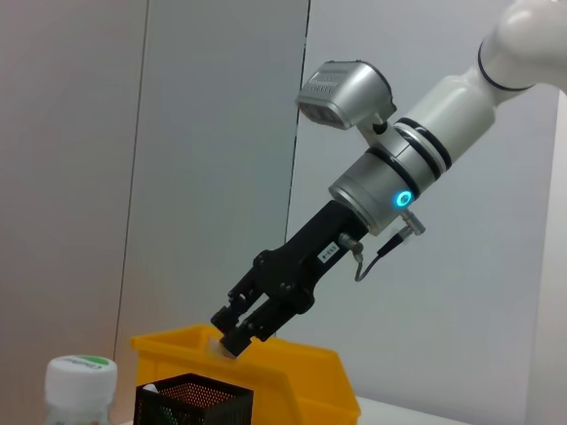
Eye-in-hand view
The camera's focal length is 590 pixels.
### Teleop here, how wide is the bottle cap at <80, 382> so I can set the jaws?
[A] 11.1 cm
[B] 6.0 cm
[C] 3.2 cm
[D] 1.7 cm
[C]

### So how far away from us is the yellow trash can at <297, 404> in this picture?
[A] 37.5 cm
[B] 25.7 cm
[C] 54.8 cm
[C]

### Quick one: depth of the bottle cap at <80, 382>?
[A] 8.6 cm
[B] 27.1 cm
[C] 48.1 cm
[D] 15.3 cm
[B]

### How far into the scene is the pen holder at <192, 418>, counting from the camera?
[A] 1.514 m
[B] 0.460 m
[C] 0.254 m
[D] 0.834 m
[B]

